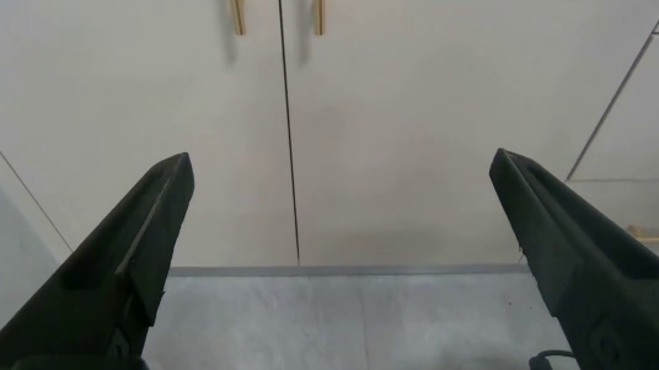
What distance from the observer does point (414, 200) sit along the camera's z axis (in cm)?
61.5

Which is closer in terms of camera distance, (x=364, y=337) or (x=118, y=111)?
(x=118, y=111)

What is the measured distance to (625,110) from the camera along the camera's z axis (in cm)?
51.1

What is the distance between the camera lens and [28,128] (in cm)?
50.8

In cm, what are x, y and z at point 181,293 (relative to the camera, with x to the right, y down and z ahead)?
(-30.2, 22.1, 81.4)

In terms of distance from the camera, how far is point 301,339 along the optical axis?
75.6 cm

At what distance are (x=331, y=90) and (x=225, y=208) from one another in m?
0.260

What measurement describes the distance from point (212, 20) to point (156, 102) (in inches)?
5.23

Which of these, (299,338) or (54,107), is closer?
(54,107)

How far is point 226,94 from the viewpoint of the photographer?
47.7 centimetres

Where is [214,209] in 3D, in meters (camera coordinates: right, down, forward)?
(-0.178, 0.038, 0.619)

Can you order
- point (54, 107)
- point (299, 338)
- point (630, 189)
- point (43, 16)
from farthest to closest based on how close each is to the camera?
point (299, 338) → point (630, 189) → point (54, 107) → point (43, 16)

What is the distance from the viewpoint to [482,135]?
53.1 centimetres

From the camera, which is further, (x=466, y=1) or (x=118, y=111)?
(x=118, y=111)

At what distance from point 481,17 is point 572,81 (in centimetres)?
14.9

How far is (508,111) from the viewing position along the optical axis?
0.506 m

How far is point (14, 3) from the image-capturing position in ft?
1.313

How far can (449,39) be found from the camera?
43.8 centimetres

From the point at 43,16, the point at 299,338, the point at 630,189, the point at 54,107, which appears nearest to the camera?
the point at 43,16

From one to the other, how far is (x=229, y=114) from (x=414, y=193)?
0.289 meters

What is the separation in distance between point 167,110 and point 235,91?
92 millimetres

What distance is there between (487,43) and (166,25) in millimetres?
344

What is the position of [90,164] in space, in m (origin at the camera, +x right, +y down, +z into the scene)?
(-0.336, -0.029, 0.553)
